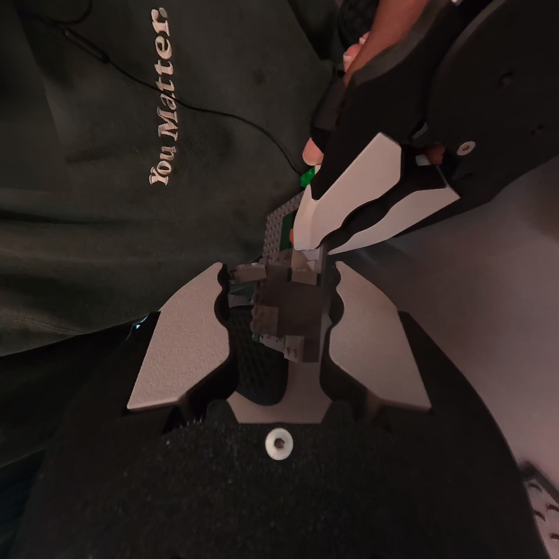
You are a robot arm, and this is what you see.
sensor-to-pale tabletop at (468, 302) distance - 147 mm.
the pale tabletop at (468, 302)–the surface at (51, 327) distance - 324 mm.
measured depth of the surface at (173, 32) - 182 mm.
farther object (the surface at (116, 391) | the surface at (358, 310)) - The surface at (358, 310).
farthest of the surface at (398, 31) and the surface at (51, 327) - The surface at (51, 327).
